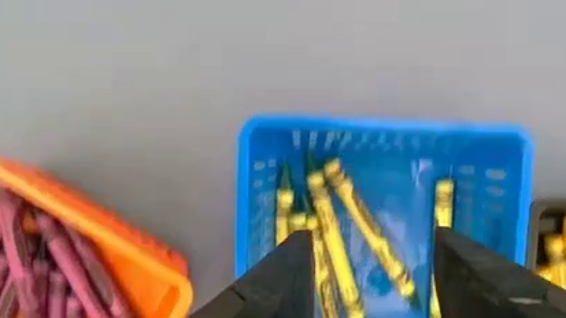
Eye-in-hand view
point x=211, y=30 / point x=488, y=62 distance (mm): 139
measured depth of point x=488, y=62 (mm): 219
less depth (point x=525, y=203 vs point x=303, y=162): point x=525, y=203
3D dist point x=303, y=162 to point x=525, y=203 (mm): 102
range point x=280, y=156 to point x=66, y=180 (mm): 108
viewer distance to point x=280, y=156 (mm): 211
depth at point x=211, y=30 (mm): 225
